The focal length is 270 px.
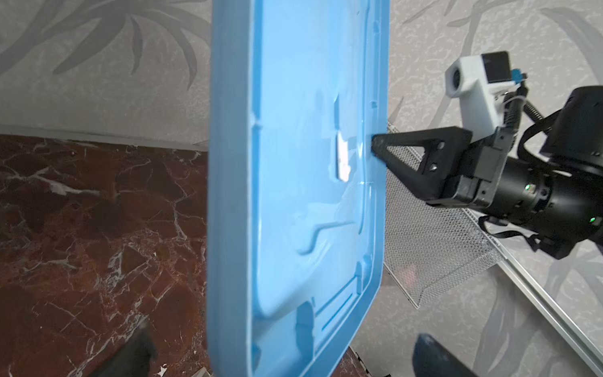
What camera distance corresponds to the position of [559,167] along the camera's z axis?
0.273 metres

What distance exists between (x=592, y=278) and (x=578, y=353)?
12.5 centimetres

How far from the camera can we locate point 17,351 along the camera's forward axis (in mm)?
250

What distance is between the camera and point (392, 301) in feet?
2.212

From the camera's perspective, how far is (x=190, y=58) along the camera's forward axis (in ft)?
1.794

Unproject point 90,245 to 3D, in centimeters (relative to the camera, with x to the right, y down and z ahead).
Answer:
(-30.3, 7.7, 36.2)

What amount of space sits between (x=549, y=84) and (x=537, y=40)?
8.2 centimetres

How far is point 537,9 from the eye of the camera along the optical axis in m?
0.548

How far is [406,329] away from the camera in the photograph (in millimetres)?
661

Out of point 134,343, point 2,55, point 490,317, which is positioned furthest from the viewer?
point 490,317

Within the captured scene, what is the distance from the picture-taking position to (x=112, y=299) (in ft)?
1.124

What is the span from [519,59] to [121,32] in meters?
0.724

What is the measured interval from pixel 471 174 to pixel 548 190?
0.077m

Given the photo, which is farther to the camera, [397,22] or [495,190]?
[397,22]

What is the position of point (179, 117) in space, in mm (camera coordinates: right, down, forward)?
(-299, -160, 641)

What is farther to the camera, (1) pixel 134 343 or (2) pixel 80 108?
(2) pixel 80 108

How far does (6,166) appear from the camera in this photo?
34.6 centimetres

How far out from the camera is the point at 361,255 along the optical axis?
258 mm

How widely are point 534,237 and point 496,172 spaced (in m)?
0.104

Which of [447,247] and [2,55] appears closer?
[2,55]

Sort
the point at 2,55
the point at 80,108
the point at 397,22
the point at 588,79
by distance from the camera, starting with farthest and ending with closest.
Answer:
the point at 397,22 → the point at 588,79 → the point at 80,108 → the point at 2,55

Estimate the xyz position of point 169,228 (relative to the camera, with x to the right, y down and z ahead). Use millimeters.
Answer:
(-245, 70, 481)

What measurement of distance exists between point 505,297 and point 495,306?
2.7 centimetres
